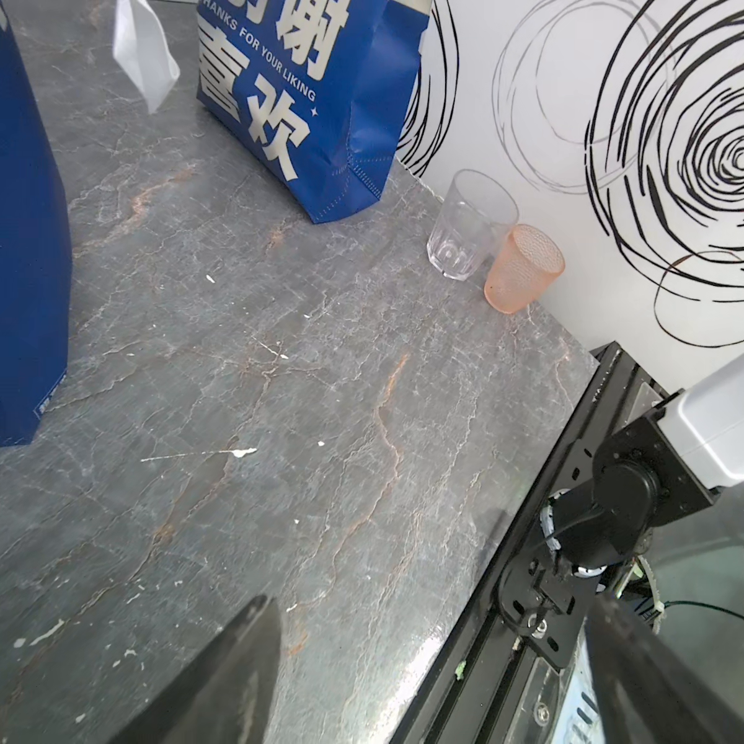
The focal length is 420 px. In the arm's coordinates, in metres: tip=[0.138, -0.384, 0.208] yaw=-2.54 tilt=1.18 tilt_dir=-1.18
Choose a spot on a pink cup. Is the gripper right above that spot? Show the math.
Pink cup: at (524, 268)
Going straight down, the gripper lands at: (270, 674)
Error right in the image ~ 0.175 m
Error up in the image ~ 0.347 m
Image right, in the arm's axes = (cos(yaw), sin(yaw)) = (cos(-2.54), sin(-2.54)) = (-0.824, -0.566)
Image up, in the arm's axes = (-sin(yaw), cos(yaw)) = (0.566, -0.824)
Move = error right * image right + error up * image up = 0.175 * (-0.824, -0.566) + 0.347 * (0.566, -0.824) = (0.052, -0.385) m
Target = tip + move = (0.138, -0.384) + (0.052, -0.385) = (0.190, -0.769) m
Distance to move = sqrt(0.052**2 + (-0.385)**2) = 0.388 m
Lined up (within 0.02 m)? 0.388 >= 0.02, so no
